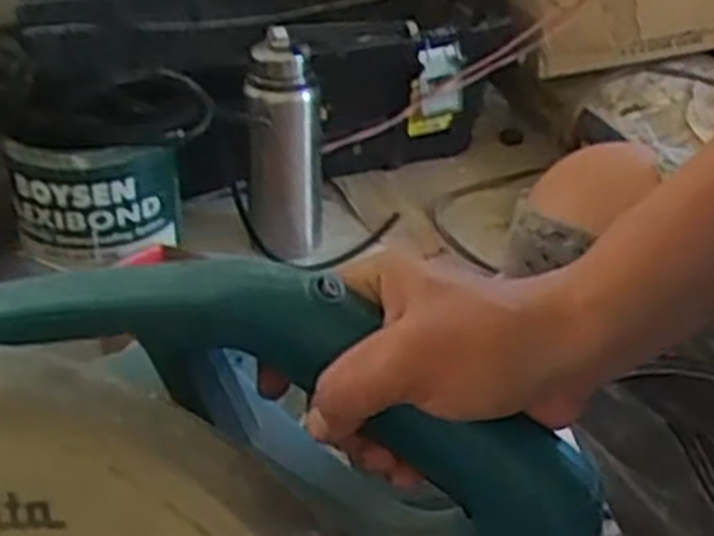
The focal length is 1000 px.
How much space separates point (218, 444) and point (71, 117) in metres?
0.755

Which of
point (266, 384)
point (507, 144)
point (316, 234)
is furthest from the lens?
point (507, 144)

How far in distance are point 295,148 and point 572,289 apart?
0.785 m

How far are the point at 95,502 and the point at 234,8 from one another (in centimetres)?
115.3

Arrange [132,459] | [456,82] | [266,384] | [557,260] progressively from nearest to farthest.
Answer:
[132,459] → [266,384] → [557,260] → [456,82]

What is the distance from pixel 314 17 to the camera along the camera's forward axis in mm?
1463

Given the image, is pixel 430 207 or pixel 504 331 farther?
pixel 430 207

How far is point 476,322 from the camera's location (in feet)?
1.160

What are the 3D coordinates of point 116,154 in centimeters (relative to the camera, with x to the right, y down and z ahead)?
(-23.0, -10.9, 96.7)

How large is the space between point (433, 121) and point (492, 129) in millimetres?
140

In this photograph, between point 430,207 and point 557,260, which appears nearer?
point 557,260

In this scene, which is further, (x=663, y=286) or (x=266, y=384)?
(x=266, y=384)

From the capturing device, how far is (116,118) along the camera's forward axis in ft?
3.375

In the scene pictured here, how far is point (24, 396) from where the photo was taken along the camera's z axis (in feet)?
1.138

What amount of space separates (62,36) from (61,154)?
13.67 inches

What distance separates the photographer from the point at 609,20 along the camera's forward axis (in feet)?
4.470

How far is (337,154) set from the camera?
4.463 feet

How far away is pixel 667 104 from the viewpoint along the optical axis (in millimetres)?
1390

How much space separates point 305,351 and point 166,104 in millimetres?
685

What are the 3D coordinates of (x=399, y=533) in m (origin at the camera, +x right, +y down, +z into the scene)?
(0.018, 0.113, 0.428)

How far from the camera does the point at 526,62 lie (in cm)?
137.3

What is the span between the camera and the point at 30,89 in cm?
101.3

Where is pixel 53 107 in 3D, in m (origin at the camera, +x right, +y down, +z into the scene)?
(-0.307, -0.162, 1.019)
